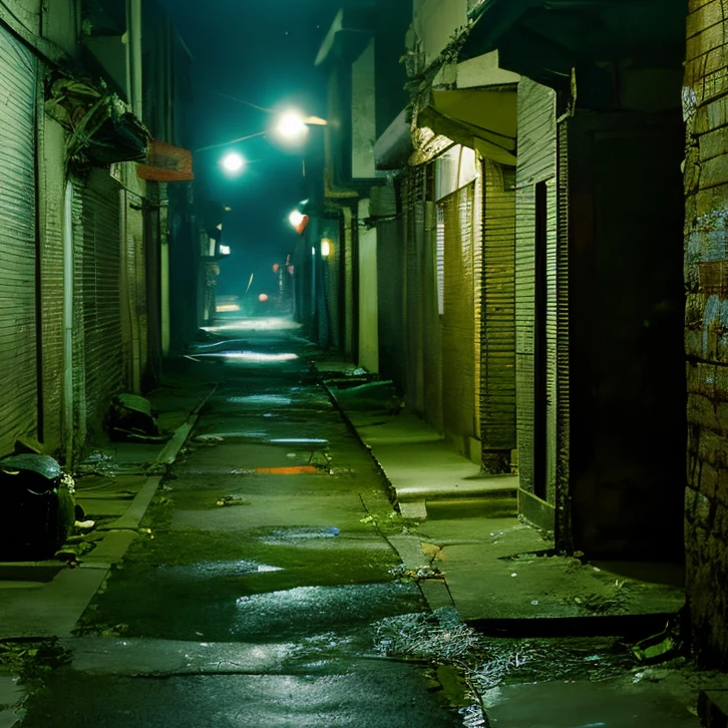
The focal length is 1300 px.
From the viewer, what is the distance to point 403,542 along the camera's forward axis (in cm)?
1114

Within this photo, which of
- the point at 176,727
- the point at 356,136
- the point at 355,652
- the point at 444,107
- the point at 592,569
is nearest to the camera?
the point at 176,727

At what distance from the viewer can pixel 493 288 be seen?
14.4 meters

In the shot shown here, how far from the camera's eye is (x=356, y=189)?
30.9m

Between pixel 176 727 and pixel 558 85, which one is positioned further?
pixel 558 85

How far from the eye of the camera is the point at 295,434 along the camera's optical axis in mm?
19693

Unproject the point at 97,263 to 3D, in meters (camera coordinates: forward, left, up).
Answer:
(18.45, 3.81, 1.44)

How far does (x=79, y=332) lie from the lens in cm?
1637

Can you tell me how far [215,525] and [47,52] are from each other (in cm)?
532

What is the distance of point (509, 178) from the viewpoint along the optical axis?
1408cm

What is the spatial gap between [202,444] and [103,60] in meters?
5.80

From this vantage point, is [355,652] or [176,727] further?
[355,652]

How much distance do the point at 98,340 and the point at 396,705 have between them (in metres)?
12.6

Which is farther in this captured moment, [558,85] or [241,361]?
[241,361]

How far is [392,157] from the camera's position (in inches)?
889

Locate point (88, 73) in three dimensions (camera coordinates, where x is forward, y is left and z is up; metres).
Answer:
(16.33, 3.48, 3.66)

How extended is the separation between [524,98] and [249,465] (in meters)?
6.49

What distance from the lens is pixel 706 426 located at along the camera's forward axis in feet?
24.1

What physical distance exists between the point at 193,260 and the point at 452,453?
105ft

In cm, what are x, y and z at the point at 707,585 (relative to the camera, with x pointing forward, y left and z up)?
(720, -185, -120)

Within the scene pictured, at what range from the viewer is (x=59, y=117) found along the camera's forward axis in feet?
47.5

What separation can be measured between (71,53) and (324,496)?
20.4 feet

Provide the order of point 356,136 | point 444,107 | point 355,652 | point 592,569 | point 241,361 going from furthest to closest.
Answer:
point 241,361 > point 356,136 > point 444,107 > point 592,569 > point 355,652
